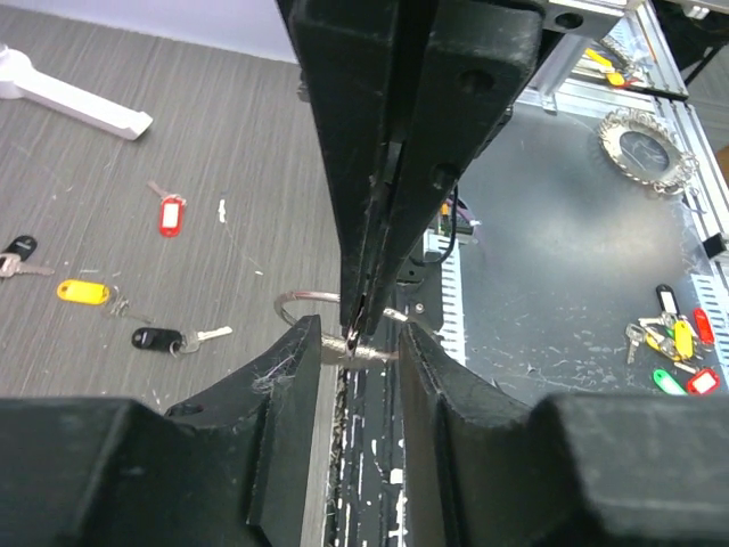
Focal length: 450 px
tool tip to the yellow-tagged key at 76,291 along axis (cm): 18.5
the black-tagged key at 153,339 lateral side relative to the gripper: left
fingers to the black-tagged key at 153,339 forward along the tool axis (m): 0.144
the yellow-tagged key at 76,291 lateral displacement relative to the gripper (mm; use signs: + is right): -286
